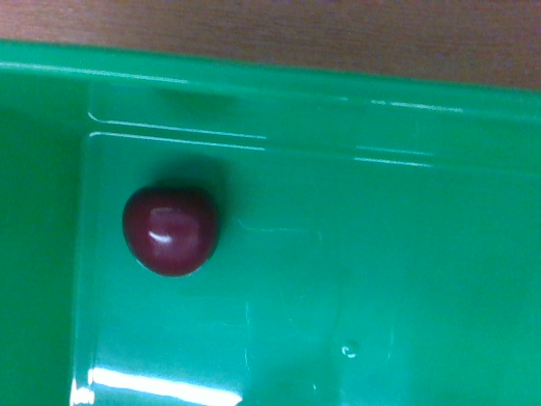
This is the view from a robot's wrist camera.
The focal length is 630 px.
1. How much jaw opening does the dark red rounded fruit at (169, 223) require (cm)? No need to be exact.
5 cm
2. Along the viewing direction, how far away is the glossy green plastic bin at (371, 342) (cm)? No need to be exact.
39 cm
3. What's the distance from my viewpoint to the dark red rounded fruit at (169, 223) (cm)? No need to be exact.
34 cm
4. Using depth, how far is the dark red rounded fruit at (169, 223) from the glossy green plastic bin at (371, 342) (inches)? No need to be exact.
6 in
